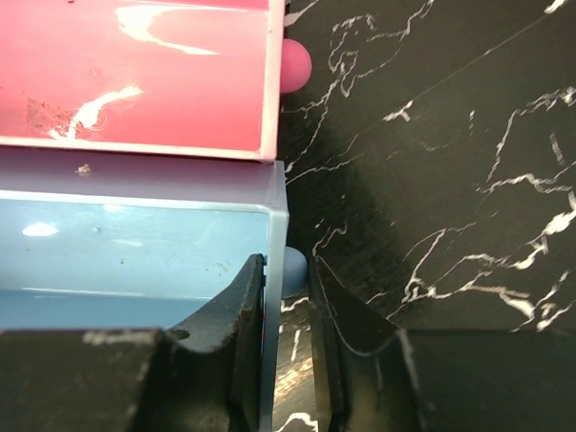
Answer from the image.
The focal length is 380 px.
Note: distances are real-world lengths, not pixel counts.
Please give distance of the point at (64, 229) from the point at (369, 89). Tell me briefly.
About 15.5 cm.
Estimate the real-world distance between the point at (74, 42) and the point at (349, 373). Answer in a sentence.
My estimate is 18.9 cm.
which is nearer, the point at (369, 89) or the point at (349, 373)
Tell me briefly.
the point at (349, 373)
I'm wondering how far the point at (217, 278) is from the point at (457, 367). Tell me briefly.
Roughly 15.3 cm.
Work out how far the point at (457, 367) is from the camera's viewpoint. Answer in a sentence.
The depth is 3.2 cm.
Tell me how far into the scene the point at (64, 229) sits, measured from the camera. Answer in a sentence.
I'd say 16.6 cm.
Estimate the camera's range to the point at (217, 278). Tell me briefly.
17.6 cm from the camera.
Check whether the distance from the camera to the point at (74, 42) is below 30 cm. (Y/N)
Y
